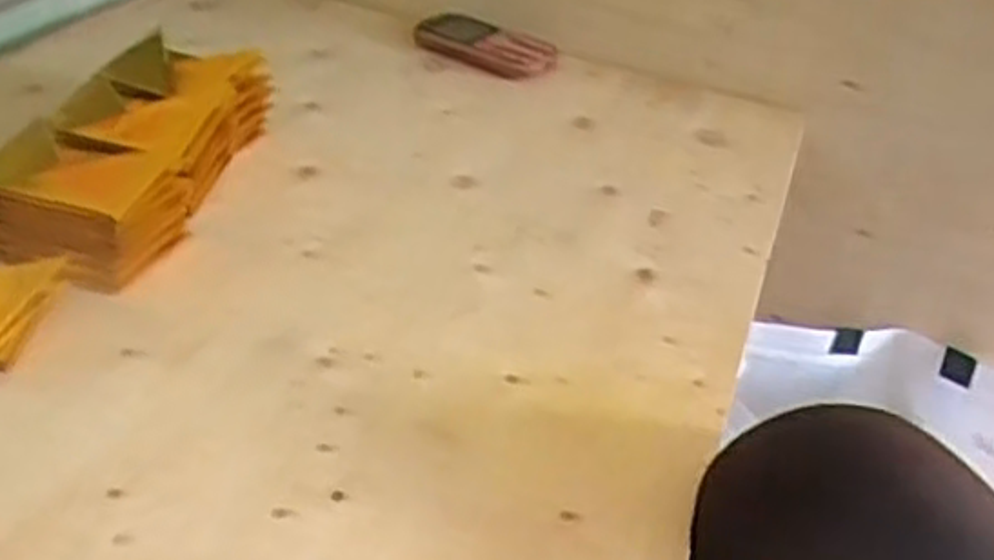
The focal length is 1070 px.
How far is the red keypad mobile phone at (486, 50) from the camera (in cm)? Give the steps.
Opposite edges: (415, 25), (554, 68)
True span across the line of sight ≈ 13.6 cm
Apparent span = √((554 − 415)² + (68 − 25)²) = 145 px
Depth = focal length × true span ÷ apparent span = 1070 × 13.6 ÷ 145 = 100.4 cm
